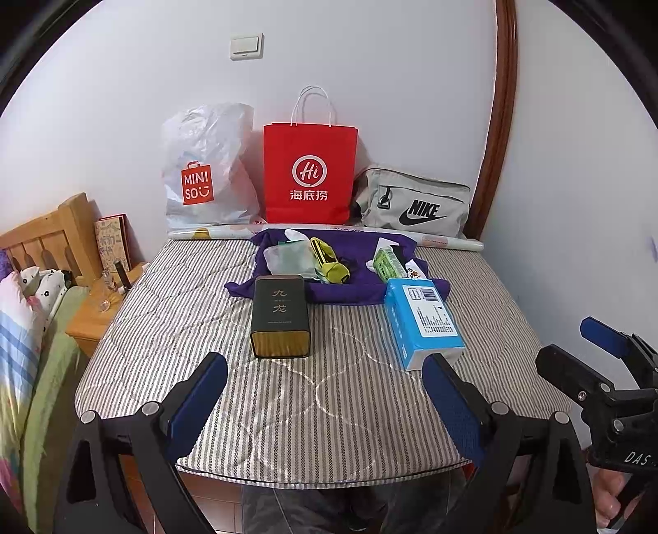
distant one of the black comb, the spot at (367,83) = not in frame
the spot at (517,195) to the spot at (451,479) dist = 801 millimeters
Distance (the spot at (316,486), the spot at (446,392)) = 248 millimeters
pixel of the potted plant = can't see any potted plant
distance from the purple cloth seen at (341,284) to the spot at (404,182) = 361 millimeters
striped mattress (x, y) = (313,394)
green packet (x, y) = (387,263)
